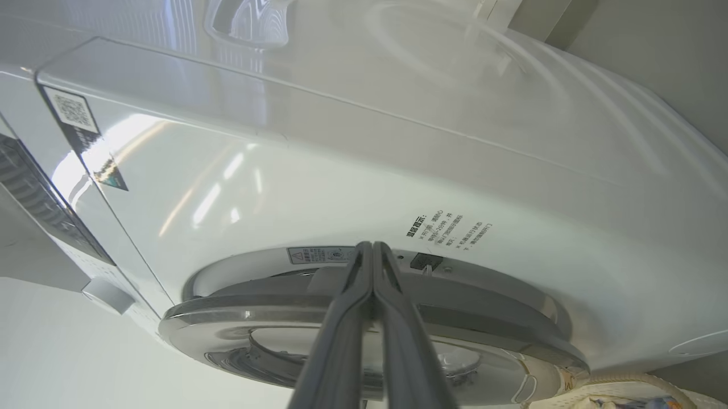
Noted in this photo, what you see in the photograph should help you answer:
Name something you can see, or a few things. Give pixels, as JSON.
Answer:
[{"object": "washing machine door", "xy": [489, 324]}]

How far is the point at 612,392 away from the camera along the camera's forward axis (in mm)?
339
